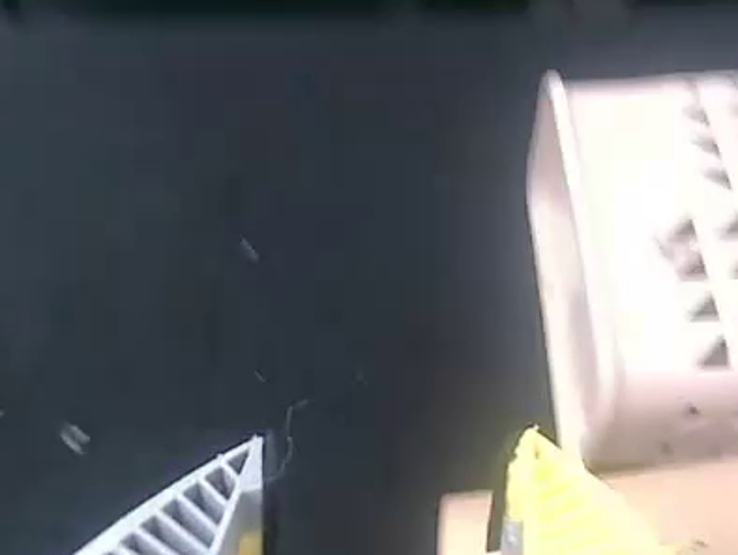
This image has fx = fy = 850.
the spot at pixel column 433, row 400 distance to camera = 12.2 in
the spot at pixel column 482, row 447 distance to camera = 11.8 in
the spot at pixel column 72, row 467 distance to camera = 11.7 in
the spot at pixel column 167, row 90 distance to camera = 16.3 in
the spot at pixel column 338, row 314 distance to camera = 13.1 in
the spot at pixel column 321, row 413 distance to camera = 12.1 in
